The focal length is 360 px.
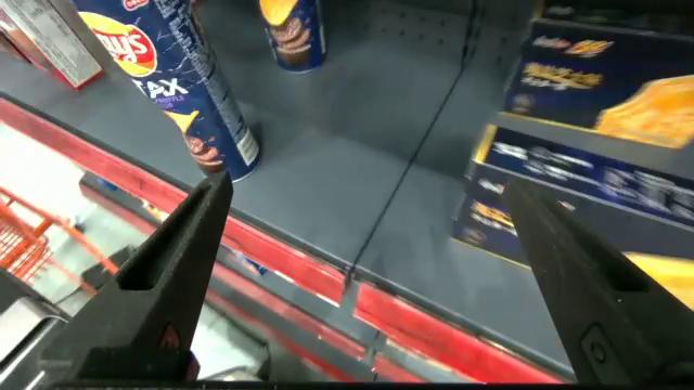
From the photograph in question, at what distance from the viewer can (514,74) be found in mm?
354

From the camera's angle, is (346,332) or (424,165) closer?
(424,165)

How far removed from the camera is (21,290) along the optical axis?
1.423ft

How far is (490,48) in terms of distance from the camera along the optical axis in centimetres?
41.5

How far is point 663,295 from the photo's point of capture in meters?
0.07

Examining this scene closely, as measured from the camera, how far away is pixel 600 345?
0.249 feet

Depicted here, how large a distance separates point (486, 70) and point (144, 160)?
1.335ft

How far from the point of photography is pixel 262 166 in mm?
377

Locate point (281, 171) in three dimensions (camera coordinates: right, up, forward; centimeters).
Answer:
(-7.0, 2.0, 37.1)

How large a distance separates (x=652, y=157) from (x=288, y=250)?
1.203ft

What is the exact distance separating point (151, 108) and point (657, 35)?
51.2 cm

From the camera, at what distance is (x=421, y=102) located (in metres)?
0.41

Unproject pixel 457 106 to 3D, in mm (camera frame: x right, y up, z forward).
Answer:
(121, 94, 401)

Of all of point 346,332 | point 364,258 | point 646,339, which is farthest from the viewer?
point 346,332

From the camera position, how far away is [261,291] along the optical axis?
742mm

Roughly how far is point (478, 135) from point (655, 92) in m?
0.15

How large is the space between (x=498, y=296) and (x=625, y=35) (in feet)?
0.78

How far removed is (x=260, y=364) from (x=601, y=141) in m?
1.15

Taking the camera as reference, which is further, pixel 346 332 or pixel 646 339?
pixel 346 332

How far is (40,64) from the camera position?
463mm

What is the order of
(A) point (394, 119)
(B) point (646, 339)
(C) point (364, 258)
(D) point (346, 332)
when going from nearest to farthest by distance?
(B) point (646, 339) < (C) point (364, 258) < (A) point (394, 119) < (D) point (346, 332)

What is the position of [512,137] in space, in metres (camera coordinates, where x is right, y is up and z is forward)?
(0.107, 0.036, 0.236)
